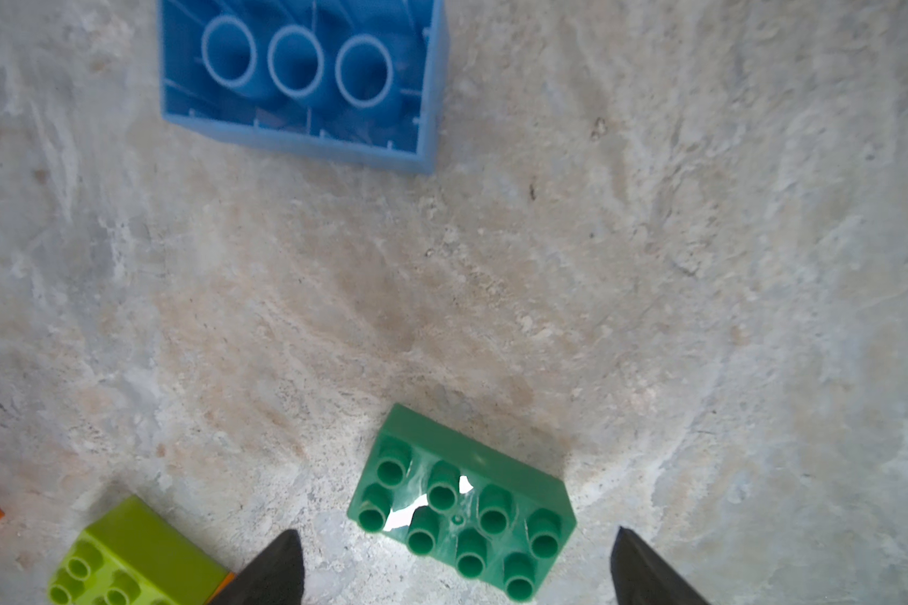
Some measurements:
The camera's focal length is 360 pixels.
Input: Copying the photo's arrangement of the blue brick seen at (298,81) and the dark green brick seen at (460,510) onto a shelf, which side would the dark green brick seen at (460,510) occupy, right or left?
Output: Right
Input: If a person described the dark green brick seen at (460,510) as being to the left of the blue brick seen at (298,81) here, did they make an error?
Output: Yes
